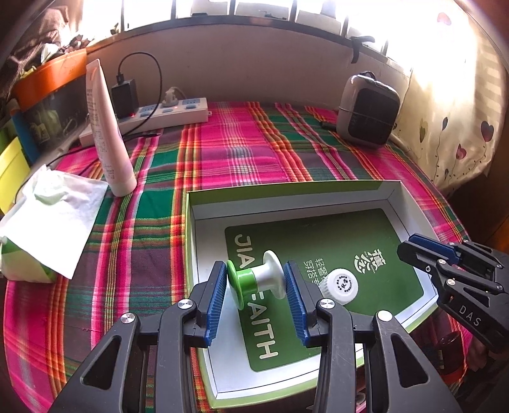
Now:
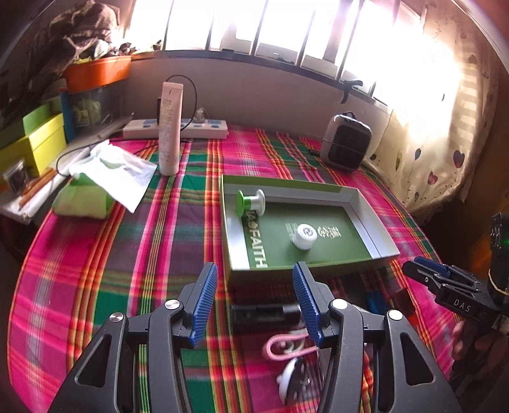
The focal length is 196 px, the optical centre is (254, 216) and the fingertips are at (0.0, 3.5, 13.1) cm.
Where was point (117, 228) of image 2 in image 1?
[65, 296]
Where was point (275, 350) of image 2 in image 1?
out of view
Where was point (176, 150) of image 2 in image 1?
[122, 160]
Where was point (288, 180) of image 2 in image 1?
[301, 183]
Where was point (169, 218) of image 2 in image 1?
[121, 277]
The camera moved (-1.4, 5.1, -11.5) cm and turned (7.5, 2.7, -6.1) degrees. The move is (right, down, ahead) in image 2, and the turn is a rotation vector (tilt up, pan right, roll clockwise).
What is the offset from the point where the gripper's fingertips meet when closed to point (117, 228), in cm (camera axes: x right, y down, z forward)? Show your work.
Same point in image 1: (65, 296)
Lens distortion: too large to triangulate
Estimated depth ≈ 19.9 cm
Right of the camera ≈ -16.9 cm
Down from the camera ≈ 1.5 cm
Offset = (right, down, depth) − fingertips = (-16.9, 1.5, 19.9) − (0.0, 3.5, 13.1) = (-16.9, -2.0, 6.8) cm
Between the fingers? no
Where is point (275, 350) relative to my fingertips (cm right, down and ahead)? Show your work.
Same point in image 1: out of view, so can't triangulate
Estimated depth ≈ 13.7 cm
Right of the camera ≈ 1.8 cm
Down from the camera ≈ 11.4 cm
Offset = (right, down, depth) − fingertips = (1.8, 11.4, 13.7) − (0.0, 3.5, 13.1) = (1.8, 7.9, 0.6) cm
Between the fingers? no
